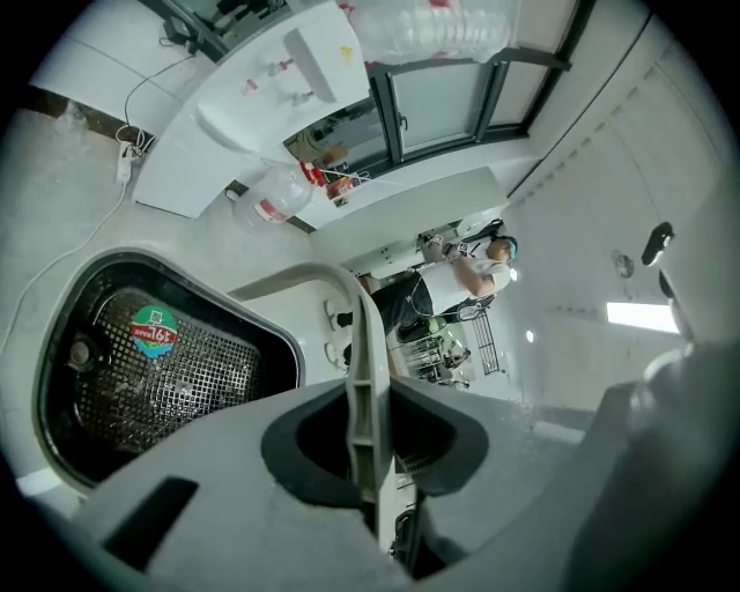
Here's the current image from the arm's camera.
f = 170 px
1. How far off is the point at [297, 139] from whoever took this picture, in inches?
30.5 in
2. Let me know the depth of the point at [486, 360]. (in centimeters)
423.4 cm
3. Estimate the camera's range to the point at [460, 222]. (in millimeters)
1467 mm
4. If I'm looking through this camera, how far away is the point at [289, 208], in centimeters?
85.2 cm
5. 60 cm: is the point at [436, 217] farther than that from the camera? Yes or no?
Yes
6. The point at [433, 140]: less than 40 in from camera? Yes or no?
No
